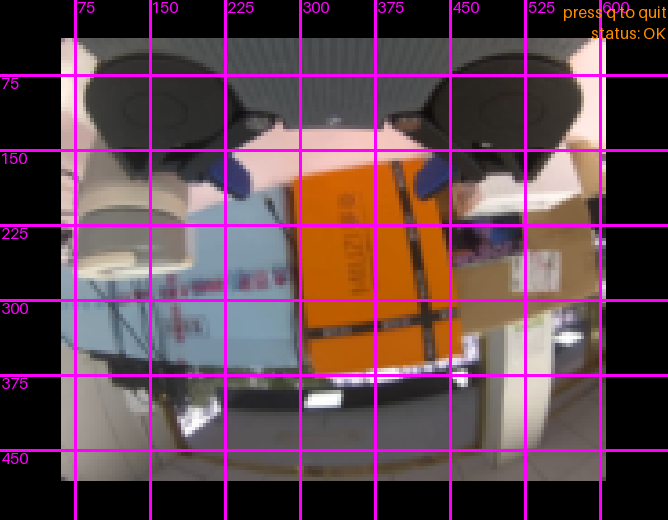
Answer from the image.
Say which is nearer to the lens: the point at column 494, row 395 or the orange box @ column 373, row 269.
The orange box @ column 373, row 269

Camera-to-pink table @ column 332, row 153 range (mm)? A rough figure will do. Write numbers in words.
Three hundred twenty-six millimetres

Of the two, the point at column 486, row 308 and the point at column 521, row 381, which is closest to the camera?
The point at column 486, row 308

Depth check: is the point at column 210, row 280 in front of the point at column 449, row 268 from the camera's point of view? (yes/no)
No

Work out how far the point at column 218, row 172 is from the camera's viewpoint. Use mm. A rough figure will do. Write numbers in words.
One hundred four millimetres

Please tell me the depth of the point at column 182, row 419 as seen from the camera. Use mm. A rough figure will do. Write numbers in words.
Two thousand six hundred nineteen millimetres

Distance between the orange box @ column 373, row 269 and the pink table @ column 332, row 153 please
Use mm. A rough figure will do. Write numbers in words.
One hundred sixty-six millimetres

